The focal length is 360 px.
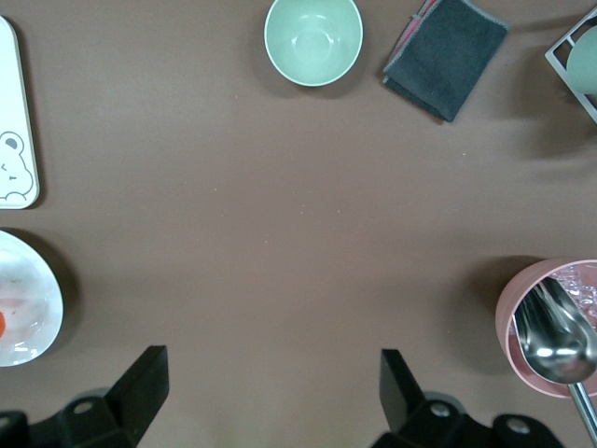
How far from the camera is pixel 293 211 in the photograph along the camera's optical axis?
21.18 inches

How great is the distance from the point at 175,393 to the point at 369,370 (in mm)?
327

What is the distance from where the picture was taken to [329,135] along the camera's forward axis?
51.5cm

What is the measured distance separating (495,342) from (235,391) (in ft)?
1.42

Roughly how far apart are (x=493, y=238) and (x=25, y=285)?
725 millimetres

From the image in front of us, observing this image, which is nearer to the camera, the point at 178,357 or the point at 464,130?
the point at 464,130

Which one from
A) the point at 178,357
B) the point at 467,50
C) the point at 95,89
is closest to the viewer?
the point at 467,50

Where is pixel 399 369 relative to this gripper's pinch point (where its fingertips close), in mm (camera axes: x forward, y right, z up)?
(-36, 46, 9)

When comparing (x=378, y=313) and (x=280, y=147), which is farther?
(x=378, y=313)

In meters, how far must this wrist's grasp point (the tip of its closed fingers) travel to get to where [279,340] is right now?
0.43

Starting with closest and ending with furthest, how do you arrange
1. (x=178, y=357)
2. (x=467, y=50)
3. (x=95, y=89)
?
(x=467, y=50), (x=95, y=89), (x=178, y=357)

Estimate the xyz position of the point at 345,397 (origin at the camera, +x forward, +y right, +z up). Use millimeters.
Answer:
(599, 75, -286)

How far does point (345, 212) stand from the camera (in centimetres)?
53.6

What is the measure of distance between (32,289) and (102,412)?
1.916 ft

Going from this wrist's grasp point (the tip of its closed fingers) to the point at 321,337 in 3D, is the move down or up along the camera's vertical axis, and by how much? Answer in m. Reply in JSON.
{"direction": "down", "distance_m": 0.120}

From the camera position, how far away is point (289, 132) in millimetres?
515

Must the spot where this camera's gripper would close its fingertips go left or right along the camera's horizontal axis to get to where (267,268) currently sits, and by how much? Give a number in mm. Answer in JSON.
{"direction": "left", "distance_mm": 41}

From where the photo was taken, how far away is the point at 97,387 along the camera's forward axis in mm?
604

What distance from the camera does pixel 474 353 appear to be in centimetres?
57.8

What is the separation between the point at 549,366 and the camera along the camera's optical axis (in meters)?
0.49

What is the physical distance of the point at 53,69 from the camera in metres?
0.50

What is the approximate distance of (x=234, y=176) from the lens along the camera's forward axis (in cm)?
52.9

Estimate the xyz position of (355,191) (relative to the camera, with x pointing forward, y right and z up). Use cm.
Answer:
(53.0, 8.1, 4.9)

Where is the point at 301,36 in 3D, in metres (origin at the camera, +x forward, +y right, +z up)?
(0.477, 0.001, 0.251)

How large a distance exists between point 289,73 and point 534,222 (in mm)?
418

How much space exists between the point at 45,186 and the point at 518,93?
0.70 meters
